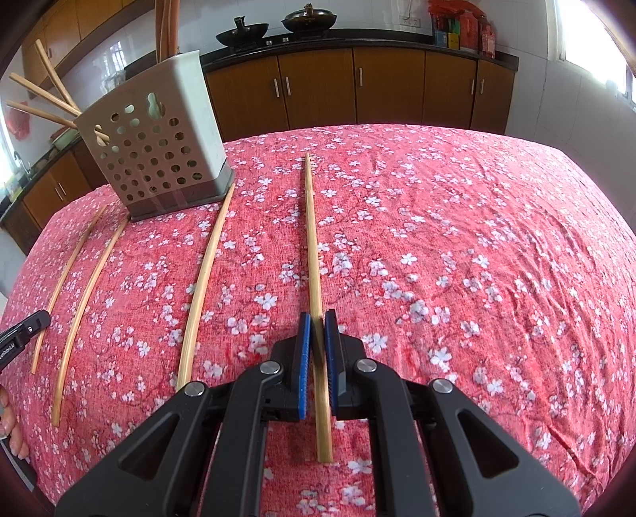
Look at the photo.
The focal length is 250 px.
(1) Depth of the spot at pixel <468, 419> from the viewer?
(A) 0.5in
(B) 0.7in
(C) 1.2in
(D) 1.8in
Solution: D
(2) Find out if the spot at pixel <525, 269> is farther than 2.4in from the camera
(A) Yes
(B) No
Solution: A
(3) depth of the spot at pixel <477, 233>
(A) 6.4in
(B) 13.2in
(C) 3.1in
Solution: A
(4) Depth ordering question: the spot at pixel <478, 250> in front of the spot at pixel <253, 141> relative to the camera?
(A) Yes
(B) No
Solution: A
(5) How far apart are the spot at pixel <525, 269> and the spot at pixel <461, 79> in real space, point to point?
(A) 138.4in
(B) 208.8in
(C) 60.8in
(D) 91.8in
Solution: C
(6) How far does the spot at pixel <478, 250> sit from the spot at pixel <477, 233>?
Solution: 0.7in
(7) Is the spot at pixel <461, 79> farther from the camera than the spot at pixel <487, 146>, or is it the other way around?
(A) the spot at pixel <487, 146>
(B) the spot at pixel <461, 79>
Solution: B
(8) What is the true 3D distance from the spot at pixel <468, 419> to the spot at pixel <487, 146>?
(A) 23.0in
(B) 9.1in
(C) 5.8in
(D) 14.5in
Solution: D
